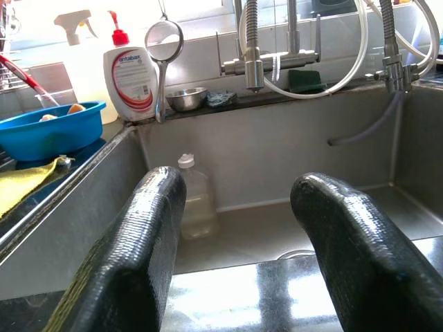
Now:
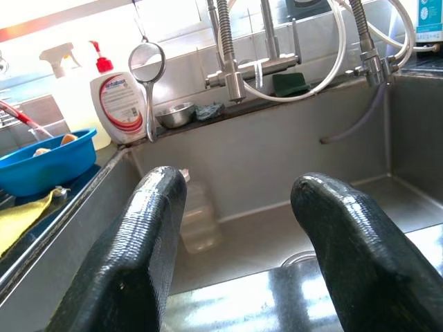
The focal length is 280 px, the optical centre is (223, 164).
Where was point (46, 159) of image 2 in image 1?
[52, 126]
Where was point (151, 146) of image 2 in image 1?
[158, 127]
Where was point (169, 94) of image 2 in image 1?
[182, 76]
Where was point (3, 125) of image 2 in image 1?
[9, 87]
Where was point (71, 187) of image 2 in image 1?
[76, 157]
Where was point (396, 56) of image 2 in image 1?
[418, 65]
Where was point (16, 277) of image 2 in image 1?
[17, 239]
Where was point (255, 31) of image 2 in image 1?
[276, 23]
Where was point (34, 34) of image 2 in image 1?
out of view
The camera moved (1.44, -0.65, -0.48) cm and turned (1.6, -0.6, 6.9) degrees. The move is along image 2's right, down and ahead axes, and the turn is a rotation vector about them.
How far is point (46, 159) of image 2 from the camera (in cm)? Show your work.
Match in image 1: (52, 126)
Lens distortion: small
Without the rotation = (52, 126) rotated by (-1.6, 0.6, -6.9) degrees = (54, 155)
Shift in x = 54 - 46 = 8 px, too small to triangulate
Estimated depth ≈ 38.2 cm
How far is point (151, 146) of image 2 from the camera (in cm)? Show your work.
Match in image 1: (158, 127)
Lens distortion: small
Without the rotation = (158, 127) rotated by (-1.6, 0.6, -6.9) degrees = (158, 143)
Shift in x = 158 - 151 = 7 px, too small to triangulate
Estimated depth ≈ 55.1 cm
